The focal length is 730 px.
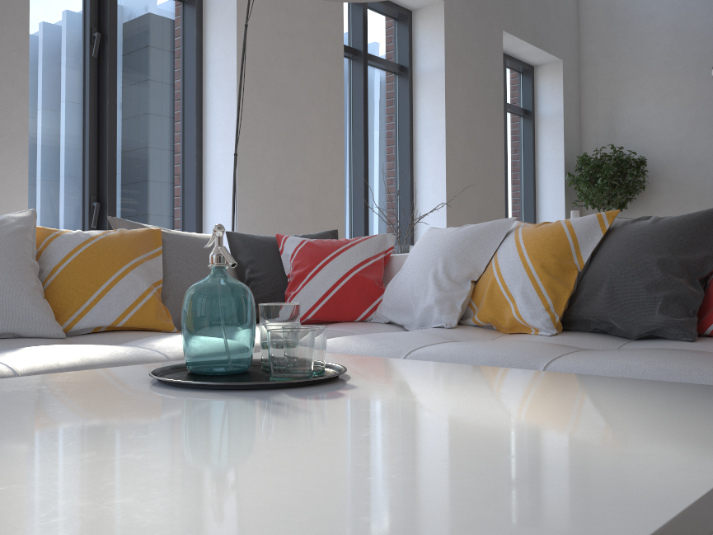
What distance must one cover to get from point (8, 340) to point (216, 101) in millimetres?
2788

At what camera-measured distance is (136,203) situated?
447 centimetres

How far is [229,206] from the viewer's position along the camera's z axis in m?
4.52

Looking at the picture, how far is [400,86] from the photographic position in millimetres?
6488

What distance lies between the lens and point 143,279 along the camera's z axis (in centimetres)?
254

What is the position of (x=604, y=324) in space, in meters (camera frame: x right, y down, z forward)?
(0.76, 0.17, 2.26)

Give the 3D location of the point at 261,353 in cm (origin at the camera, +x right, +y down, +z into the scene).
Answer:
(-17, 15, 132)

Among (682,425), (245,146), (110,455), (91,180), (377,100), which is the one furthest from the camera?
(377,100)

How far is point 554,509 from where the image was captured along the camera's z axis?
0.52 meters

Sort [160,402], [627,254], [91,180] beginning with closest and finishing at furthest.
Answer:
[160,402]
[627,254]
[91,180]

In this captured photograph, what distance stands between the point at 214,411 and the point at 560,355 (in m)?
1.13

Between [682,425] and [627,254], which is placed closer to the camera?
[682,425]

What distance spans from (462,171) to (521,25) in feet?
6.33

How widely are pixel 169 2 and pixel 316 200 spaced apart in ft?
5.24

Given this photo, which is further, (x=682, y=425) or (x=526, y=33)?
(x=526, y=33)

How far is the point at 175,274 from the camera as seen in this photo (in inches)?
108

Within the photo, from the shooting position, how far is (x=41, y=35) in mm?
4028

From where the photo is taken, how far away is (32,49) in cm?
399

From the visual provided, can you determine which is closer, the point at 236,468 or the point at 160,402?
the point at 236,468

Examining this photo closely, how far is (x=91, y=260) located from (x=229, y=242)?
3.00ft

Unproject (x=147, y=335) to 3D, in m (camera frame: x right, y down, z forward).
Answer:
(-0.67, 0.22, 2.35)

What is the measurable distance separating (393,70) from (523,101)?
2.41m

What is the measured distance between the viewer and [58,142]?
13.4 ft
